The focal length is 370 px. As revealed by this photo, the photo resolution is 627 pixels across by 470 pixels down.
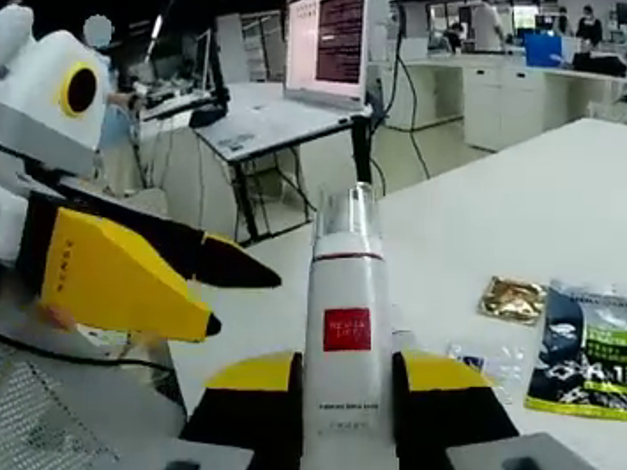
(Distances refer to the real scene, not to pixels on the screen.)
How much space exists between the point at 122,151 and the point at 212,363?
227.0cm

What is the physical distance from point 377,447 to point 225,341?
0.301m

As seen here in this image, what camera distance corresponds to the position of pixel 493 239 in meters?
0.439

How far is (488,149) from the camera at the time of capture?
8.997 feet

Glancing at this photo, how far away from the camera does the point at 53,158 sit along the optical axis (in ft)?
0.493

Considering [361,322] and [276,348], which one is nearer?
[361,322]

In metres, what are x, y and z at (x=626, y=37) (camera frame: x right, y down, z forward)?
(4.382, -2.665, 3.310)

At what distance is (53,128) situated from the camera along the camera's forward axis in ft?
0.466

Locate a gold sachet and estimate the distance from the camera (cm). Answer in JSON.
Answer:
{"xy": [511, 295], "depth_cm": 33.9}

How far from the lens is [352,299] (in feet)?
0.404

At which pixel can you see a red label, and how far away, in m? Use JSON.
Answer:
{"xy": [347, 327], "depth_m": 0.116}

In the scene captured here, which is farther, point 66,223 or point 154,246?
point 154,246

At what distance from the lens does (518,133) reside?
2.411 meters

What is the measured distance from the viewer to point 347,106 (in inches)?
24.97

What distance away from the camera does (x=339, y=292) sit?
0.412ft

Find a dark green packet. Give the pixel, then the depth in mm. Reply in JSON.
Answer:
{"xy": [597, 348], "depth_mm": 243}

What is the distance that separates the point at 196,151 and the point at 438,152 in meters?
2.050

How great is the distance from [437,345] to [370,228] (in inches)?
8.39

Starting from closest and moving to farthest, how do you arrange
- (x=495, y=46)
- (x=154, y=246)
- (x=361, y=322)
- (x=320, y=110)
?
(x=361, y=322)
(x=154, y=246)
(x=320, y=110)
(x=495, y=46)

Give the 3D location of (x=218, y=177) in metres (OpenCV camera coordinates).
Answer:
(-0.462, -0.268, 1.746)
